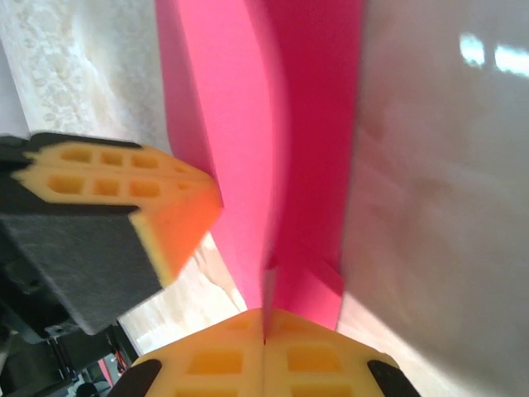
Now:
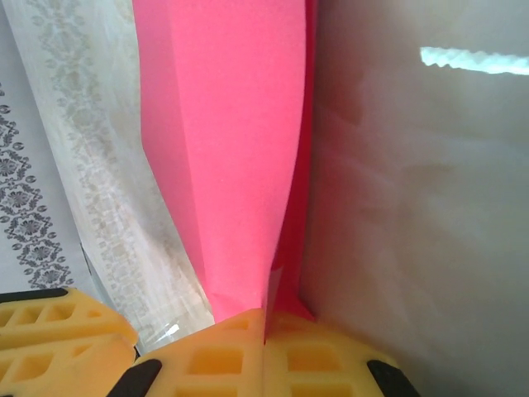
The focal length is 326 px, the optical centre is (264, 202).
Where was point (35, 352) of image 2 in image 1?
hidden
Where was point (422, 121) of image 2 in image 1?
[431, 148]
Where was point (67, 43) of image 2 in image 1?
out of view
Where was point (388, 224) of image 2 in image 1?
[393, 218]
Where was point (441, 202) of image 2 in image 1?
[437, 207]
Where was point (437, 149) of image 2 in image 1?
[440, 169]
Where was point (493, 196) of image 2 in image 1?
[474, 208]
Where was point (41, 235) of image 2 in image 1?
hidden
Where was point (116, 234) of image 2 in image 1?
hidden
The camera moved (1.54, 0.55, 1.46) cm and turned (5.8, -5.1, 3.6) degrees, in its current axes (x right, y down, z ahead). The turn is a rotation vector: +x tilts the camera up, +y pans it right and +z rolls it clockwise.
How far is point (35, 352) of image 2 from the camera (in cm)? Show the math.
In image 1: hidden, so can't triangulate
Estimated depth ~ 11.5 cm
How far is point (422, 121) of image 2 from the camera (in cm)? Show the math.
In image 1: (431, 148)
Lens distortion: small
With the camera's turn undone = (431, 148) rotated by (-5.8, 5.1, -3.6) degrees = (464, 168)
Shift in y = 168 - 121 = 47 px
Pixels from centre = 168 - 202 = -34 px
Depth = (focal length * move down - pixels from centre * move ahead) / shift = (326 * 0.55 - (-34) * 1.46) / 47 = (179.3 - (-49.64)) / 47 = 228.94 / 47 = 4.9 cm
